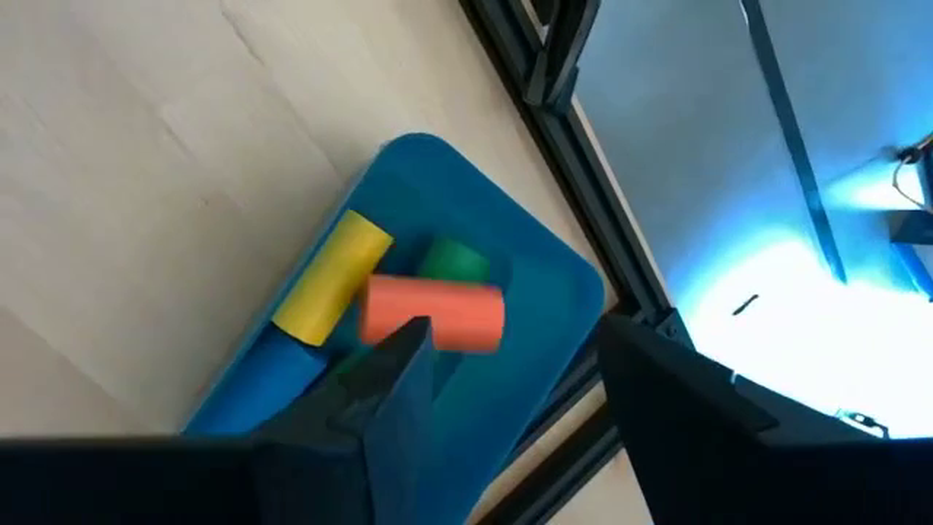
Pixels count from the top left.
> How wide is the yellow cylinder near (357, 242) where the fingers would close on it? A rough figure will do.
About 0.02 metres, judging by the image.
